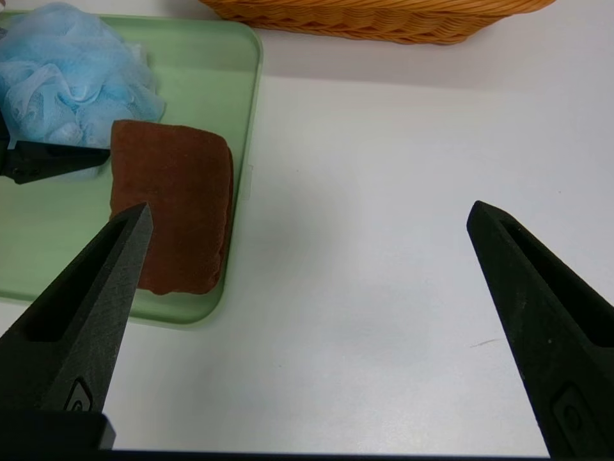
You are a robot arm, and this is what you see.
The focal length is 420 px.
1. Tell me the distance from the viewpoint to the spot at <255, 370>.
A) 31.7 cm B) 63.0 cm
A
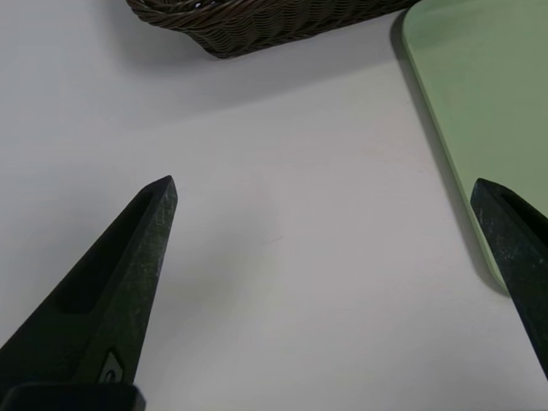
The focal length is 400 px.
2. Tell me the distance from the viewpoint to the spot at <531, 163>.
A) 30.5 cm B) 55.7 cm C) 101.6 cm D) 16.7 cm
A
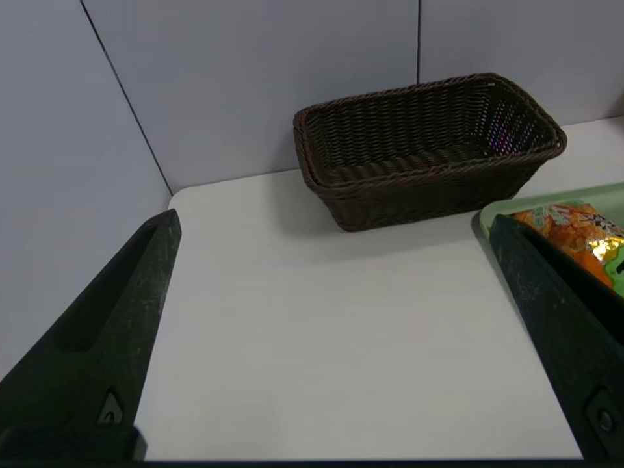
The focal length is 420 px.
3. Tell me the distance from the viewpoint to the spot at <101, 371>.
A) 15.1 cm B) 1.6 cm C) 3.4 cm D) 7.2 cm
D
